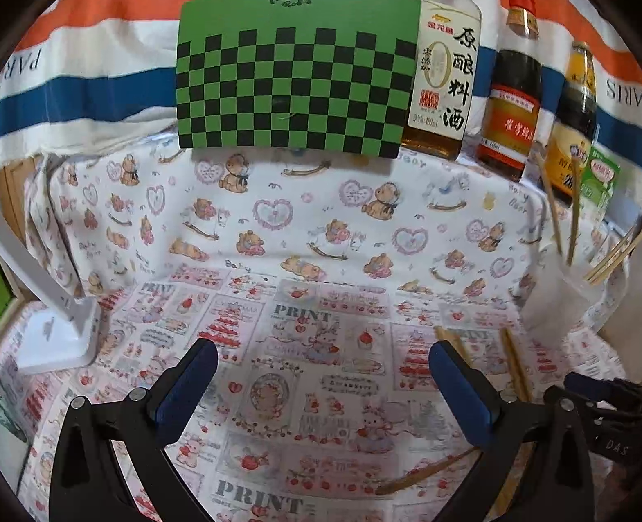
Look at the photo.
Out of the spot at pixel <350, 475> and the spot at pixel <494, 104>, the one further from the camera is the spot at pixel <494, 104>.
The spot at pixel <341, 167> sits 19.4 cm from the camera.
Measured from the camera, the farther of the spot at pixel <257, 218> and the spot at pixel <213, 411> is the spot at pixel <257, 218>.
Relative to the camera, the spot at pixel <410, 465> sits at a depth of 11.9 cm.
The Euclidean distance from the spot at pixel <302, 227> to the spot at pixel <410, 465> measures 21.5 cm.
